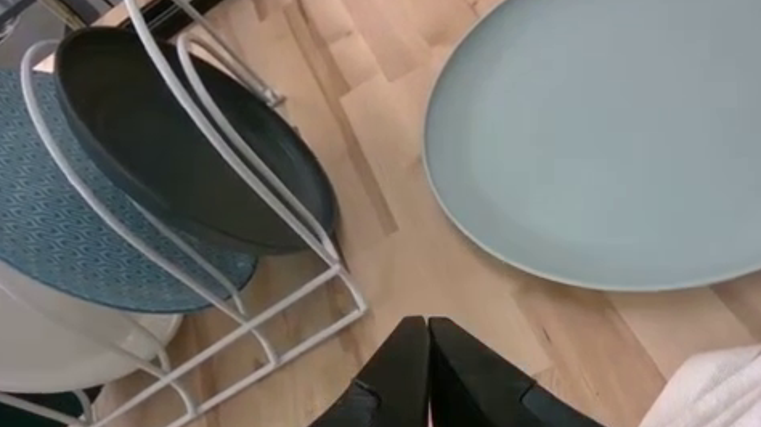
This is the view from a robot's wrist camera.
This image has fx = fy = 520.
* **fingertip-to-teal plate near [15, 195] lateral offset:** 21.5 centimeters to the left
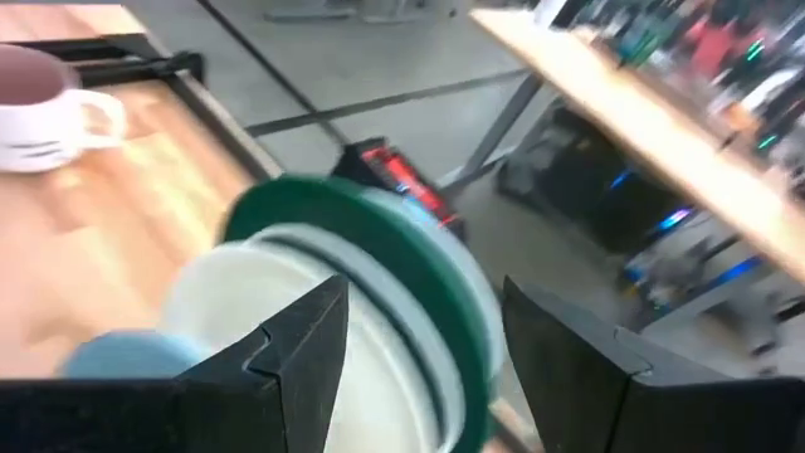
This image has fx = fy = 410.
* **fingertip-to-dark green plate near [403, 239] lateral offset:** 1.0 centimeters to the left
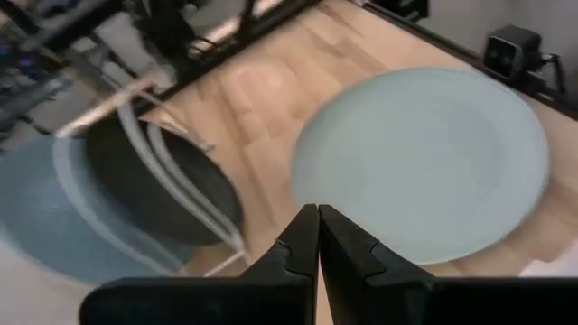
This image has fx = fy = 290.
* **fingertip-to-pale blue plate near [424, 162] lateral offset:** 13.8 centimeters to the right
